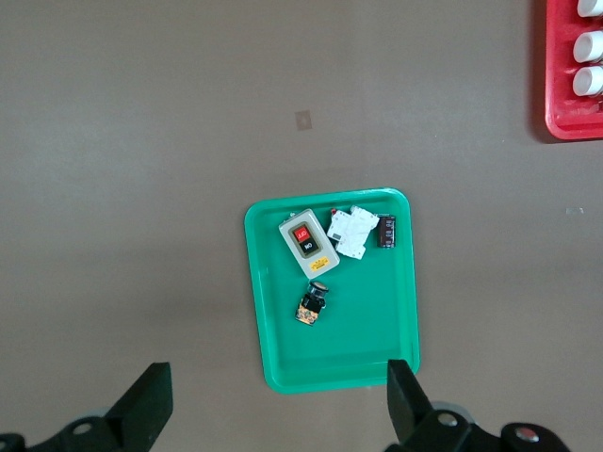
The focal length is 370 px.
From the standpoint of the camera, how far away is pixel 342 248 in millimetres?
577

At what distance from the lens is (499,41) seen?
56.5 cm

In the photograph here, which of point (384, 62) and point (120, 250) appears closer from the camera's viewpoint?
point (384, 62)

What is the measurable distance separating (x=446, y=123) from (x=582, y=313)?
40.8 cm

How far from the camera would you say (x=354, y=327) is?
0.63 m

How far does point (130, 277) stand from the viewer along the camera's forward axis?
0.62 metres

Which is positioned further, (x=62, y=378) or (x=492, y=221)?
(x=62, y=378)

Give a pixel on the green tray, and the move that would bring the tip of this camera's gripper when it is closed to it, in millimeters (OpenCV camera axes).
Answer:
(358, 345), offset (104, 138, 471)

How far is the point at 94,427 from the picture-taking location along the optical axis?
104 mm

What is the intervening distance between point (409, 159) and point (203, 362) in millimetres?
494

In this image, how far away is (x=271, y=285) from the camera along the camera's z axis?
24.34 inches

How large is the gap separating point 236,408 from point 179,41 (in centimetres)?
62.5

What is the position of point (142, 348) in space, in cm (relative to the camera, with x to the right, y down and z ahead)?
(-28.4, 20.9, 63.8)

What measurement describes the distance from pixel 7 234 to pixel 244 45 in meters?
0.51

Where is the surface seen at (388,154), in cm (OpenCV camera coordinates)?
(13.6, -12.2, 58.9)

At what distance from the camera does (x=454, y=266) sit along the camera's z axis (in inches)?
24.26

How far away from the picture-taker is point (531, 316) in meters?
0.63

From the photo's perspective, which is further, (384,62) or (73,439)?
(384,62)
